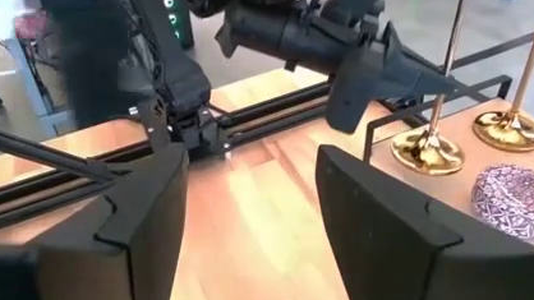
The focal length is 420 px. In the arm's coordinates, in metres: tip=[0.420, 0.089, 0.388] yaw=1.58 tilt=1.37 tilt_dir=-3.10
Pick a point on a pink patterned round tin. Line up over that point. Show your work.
Pink patterned round tin: at (516, 197)
Going straight down, the gripper lands: below the image
Error right in the image ≈ 0.214 m
Error up in the image ≈ 0.168 m
Image right, in the arm's axes = (cos(yaw), sin(yaw)) = (cos(1.58), sin(1.58)) = (-0.009, 1.000)
Image up, in the arm's axes = (-sin(yaw), cos(yaw)) = (-1.000, -0.009)
Move = error right × image right + error up × image up = 0.214 × (-0.009, 1.000) + 0.168 × (-1.000, -0.009) = (-0.170, 0.212) m
Goal = tip + move = (0.420, 0.089) + (-0.170, 0.212) = (0.250, 0.301) m
Length of the move = √((-0.170)² + 0.212²) = 0.272 m
Lined up before the move (within 0.02 m)? 0.272 ≥ 0.02, so no
